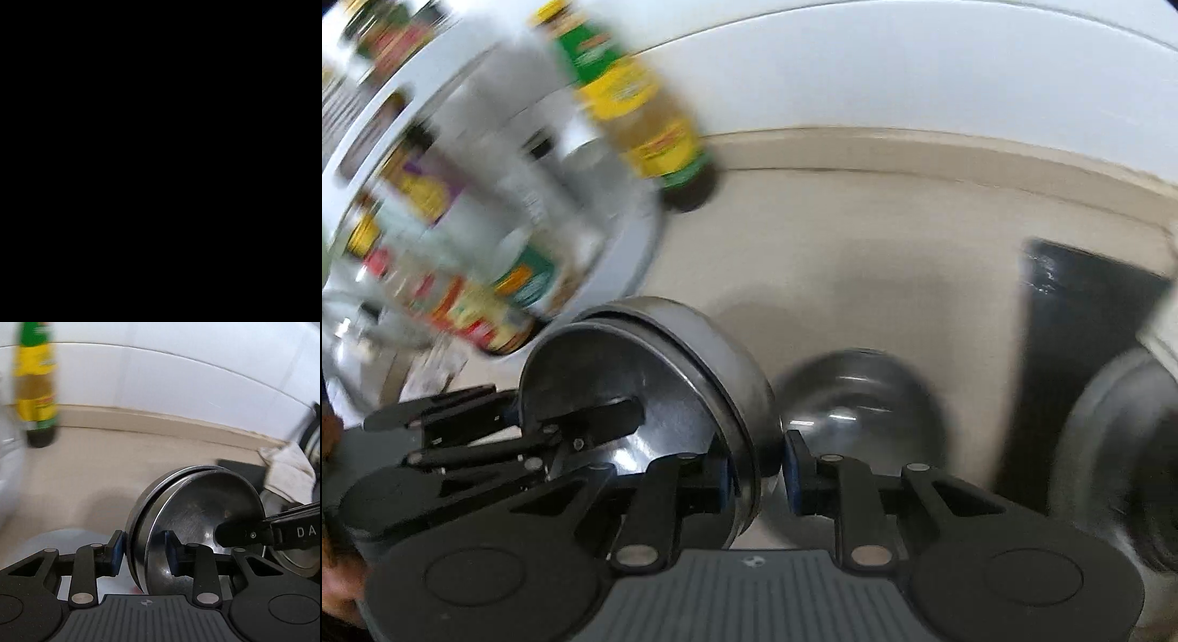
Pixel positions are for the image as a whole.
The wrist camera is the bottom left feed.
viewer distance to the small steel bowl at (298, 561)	29.4 centimeters
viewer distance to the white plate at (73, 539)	22.4 centimeters
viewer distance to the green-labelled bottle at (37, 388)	24.4 centimeters
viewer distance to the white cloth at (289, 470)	43.2 centimeters
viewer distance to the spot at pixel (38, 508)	26.1 centimeters
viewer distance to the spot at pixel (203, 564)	8.0 centimeters
